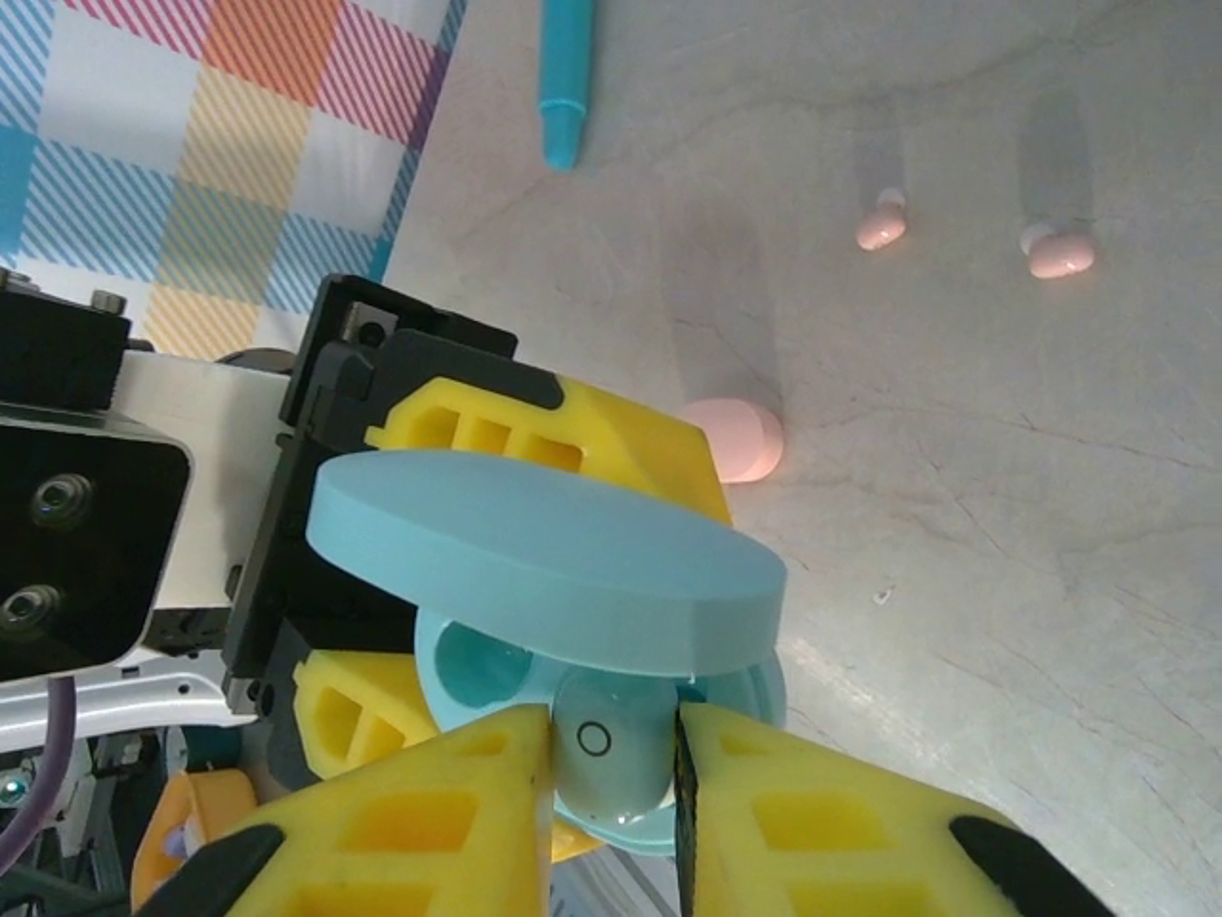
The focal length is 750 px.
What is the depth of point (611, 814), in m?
0.085
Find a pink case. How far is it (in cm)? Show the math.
Pixel: (739, 436)
Edge pixels: (716, 398), (765, 476)
Apparent size = √((765 - 716)² + (476 - 398)²) = 92 px
True size ≈ 4.4 cm
Depth = focal length × true size / apparent size = 750 × 4.4 / 92 = 35.9 cm
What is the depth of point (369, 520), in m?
0.078
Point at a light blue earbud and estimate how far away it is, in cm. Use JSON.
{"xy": [611, 747], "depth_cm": 8.4}
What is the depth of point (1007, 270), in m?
0.300
